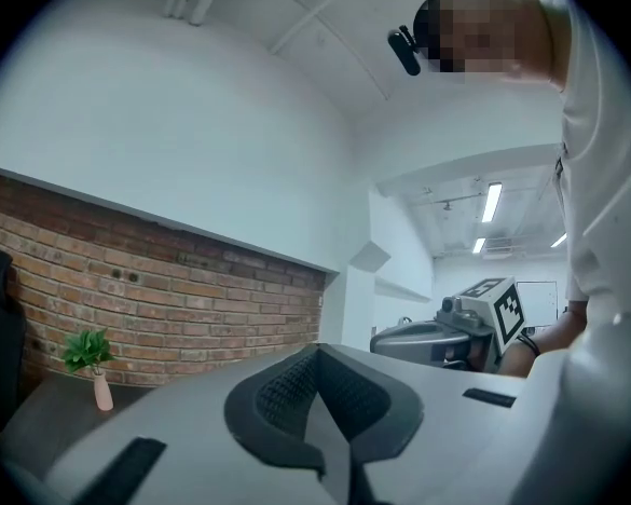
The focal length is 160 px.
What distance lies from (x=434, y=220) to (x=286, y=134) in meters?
3.79

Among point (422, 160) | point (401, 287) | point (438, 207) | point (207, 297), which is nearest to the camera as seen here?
point (207, 297)

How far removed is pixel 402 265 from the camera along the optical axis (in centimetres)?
217.3

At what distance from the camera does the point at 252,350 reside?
731 mm

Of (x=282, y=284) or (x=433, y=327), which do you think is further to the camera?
(x=282, y=284)

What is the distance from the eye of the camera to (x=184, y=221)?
49.1cm

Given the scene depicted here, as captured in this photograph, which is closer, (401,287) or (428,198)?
(401,287)

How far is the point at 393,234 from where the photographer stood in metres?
2.04

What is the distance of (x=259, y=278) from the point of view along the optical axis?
824 mm

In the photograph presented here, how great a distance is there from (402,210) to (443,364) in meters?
2.96

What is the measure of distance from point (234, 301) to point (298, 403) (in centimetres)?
75.6

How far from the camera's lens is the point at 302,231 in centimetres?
89.5

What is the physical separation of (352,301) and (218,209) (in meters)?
0.95

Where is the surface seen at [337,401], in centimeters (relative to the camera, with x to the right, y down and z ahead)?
(1.3, 8.8, 7.4)

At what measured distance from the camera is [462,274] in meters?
4.34

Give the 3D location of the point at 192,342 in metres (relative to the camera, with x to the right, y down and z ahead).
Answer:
(-0.531, 0.382, 0.540)

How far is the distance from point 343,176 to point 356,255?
684 millimetres

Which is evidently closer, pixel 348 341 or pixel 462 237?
pixel 348 341

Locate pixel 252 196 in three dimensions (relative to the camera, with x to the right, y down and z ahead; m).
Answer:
(-0.286, -0.257, 0.702)

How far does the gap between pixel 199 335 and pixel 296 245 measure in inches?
24.95

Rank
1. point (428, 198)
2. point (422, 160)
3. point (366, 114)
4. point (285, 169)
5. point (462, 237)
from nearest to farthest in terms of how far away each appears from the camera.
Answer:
point (285, 169) → point (422, 160) → point (366, 114) → point (428, 198) → point (462, 237)

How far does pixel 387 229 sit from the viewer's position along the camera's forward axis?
1.25 metres

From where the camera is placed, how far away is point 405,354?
14.0 cm
